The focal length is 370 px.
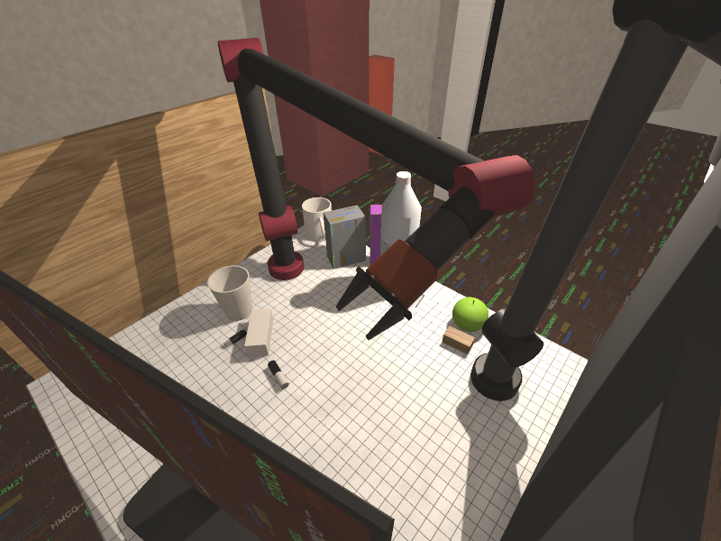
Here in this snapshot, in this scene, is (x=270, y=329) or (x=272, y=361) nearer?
(x=272, y=361)

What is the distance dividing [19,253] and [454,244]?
92.0 centimetres

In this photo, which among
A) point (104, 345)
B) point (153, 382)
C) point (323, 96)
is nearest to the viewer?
point (153, 382)

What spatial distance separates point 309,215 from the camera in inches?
41.64

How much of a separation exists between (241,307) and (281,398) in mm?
240

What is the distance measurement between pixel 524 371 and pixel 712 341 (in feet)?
1.94

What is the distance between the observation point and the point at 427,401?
71.7 cm

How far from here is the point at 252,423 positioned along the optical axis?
688 mm

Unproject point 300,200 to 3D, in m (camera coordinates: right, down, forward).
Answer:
(-0.450, -0.524, 2.766)

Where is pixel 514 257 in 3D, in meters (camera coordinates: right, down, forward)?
(0.930, -0.079, 2.231)

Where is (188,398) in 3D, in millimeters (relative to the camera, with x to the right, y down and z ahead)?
(-109, 81, 233)

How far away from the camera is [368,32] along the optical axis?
8.036ft

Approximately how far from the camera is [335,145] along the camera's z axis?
2674 millimetres

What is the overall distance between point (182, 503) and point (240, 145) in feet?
2.93

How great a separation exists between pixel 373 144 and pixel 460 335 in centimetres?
45.8

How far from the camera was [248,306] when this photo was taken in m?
0.87

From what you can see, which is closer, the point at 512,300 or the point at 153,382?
the point at 153,382

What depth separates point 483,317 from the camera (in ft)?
2.64

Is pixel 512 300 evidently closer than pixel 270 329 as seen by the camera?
Yes

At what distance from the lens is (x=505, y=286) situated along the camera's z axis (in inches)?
80.36

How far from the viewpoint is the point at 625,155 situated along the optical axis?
1.381 feet

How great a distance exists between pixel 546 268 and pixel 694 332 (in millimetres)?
319

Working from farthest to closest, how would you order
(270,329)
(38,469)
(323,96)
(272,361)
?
(38,469) > (270,329) > (272,361) > (323,96)
